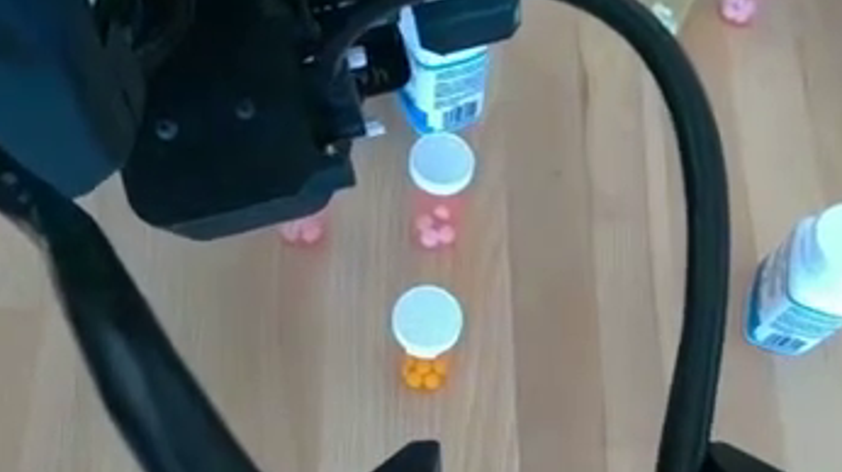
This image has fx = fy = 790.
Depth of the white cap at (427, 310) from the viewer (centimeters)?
Roughly 30.1 centimeters.
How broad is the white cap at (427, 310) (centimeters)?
I'd estimate 2.7 centimeters.
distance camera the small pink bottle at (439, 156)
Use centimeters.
The small pink bottle at (439, 156) sits about 32.5 centimeters away.
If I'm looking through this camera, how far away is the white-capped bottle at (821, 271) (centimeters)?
35.8 centimeters or so.
